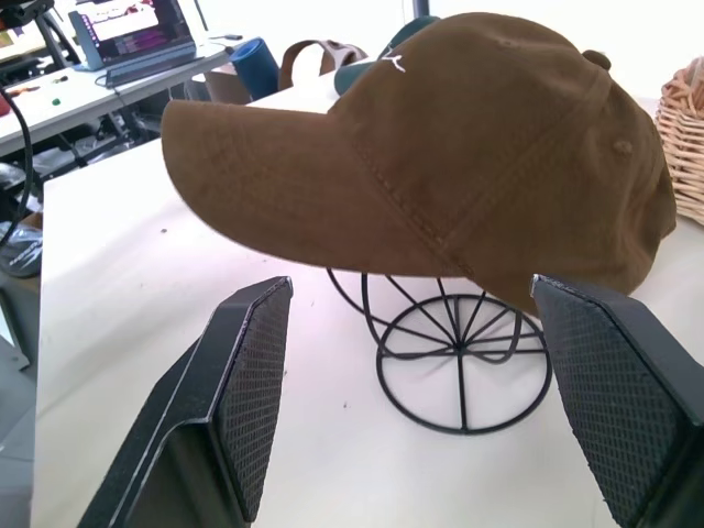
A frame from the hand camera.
Judge whether point (585, 121) lies more than 0.086 m away from the camera.
[1] No [2] Yes
2

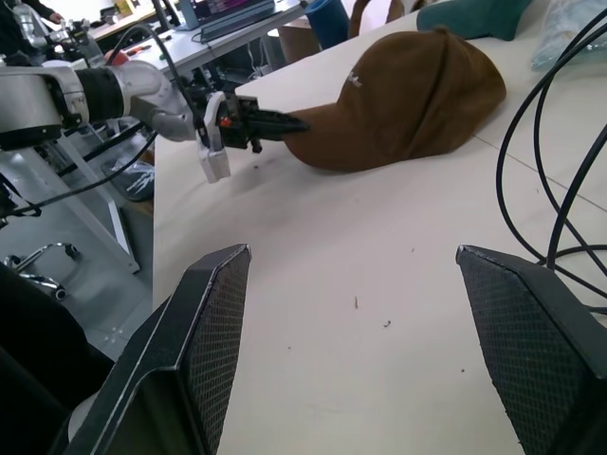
Judge whether point (563, 402) lies more than 0.028 m away from the camera.
[1] No [2] Yes
2

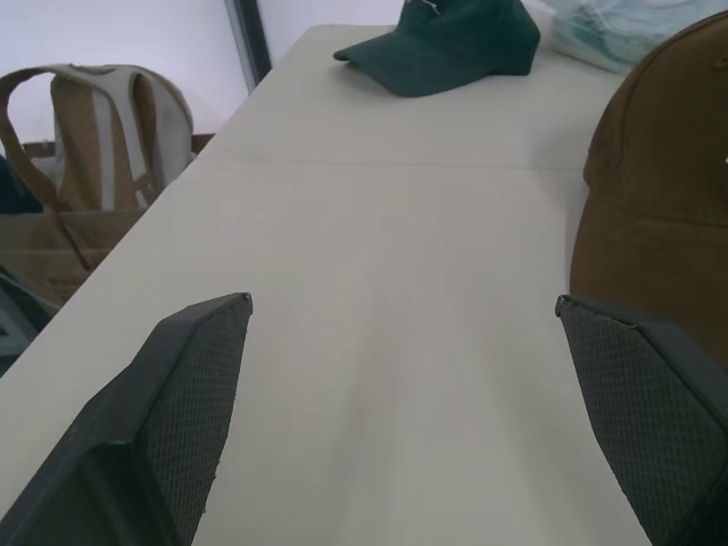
Judge whether point (535, 69) lies more than 0.7 m away from the camera.
[1] Yes [2] No
2

